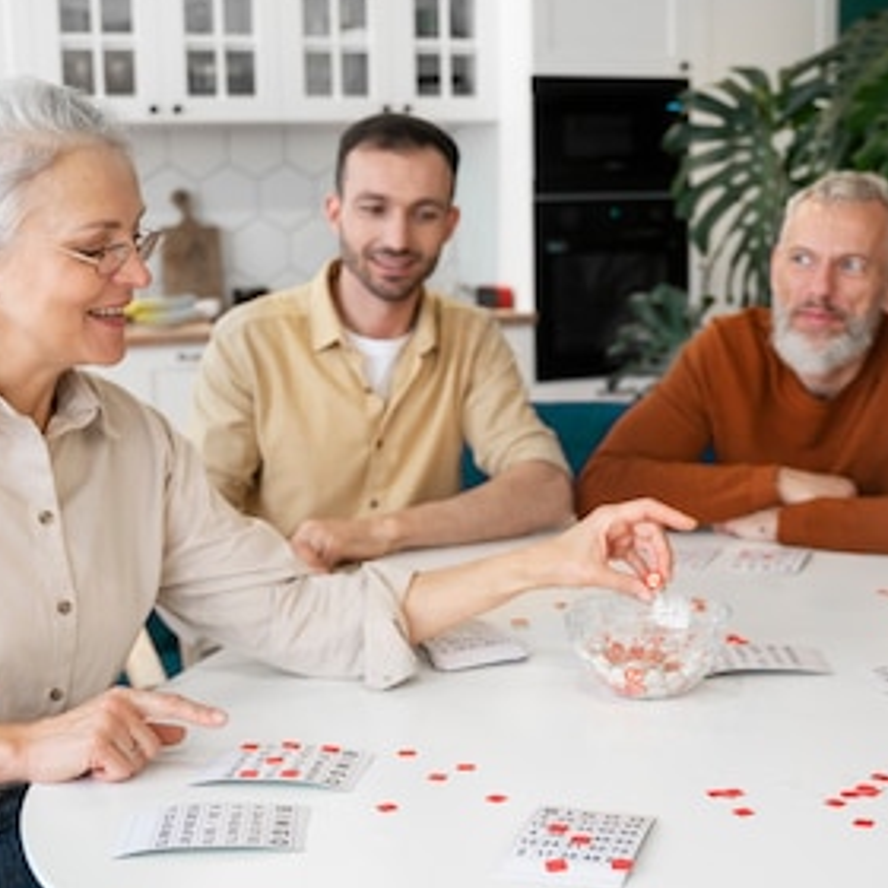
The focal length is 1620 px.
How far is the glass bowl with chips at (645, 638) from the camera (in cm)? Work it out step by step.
Endpoints: (570, 638), (723, 638)
True span ≈ 16.5 cm
Span in pixels = 723 − 570 = 153 px
Depth = focal length × true span ÷ span in pixels = 1620 × 16.5 ÷ 153 = 174.7 cm
